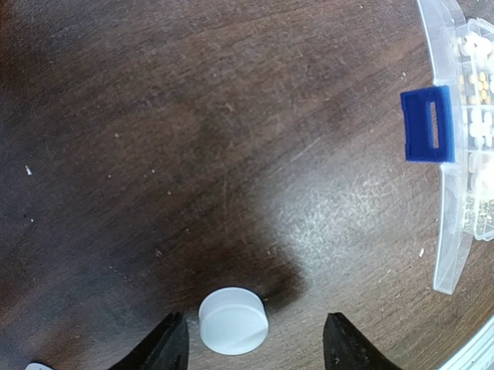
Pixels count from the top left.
If one sentence says the blue latch is not left of centre and another says the blue latch is not right of centre, which sentence is wrong, the second or the first?
[A] the second
[B] the first
Answer: A
If every pixel's x is replaced by the image width minus x, which side of the white cap at 234,324 does the blue latch land on, right or left?
[A] right
[B] left
Answer: B
If a waterline drawn on the image rose steadily from its bottom edge, which of the white cap at 234,324 or the blue latch would it reach first?
[A] the white cap
[B] the blue latch
Answer: A
